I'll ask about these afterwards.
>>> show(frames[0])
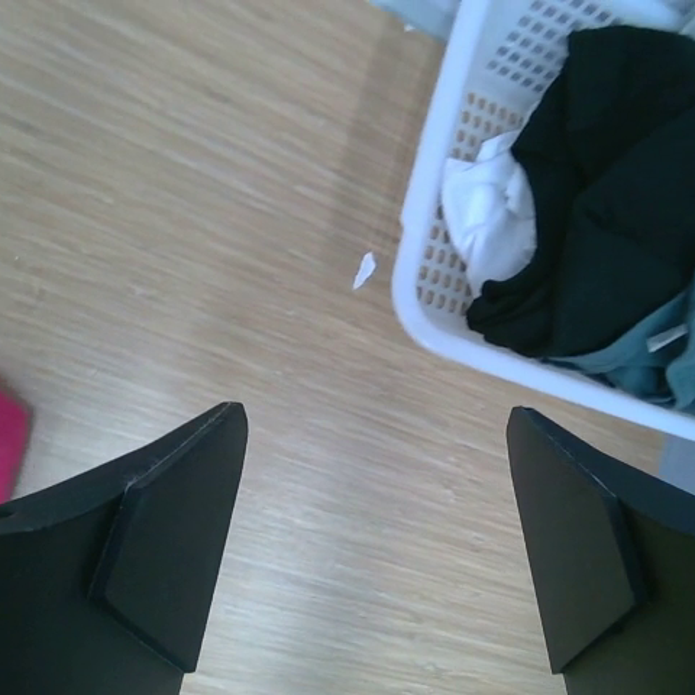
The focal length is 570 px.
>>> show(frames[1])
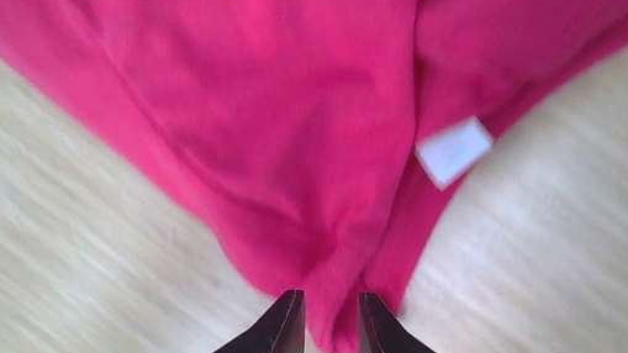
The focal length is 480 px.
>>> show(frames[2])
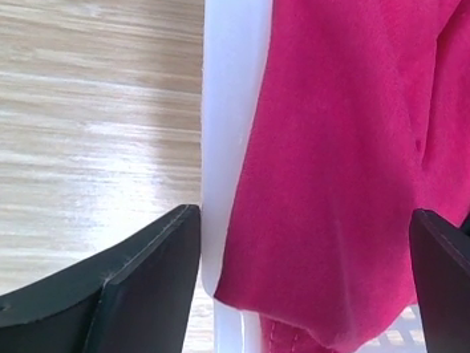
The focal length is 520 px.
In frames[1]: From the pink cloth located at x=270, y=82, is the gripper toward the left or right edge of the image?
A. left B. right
B.
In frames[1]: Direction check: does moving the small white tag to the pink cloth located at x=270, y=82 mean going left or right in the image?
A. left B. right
A.
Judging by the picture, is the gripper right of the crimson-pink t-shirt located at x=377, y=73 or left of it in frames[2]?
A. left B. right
A.
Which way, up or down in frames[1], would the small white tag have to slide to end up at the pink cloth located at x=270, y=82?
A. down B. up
B.
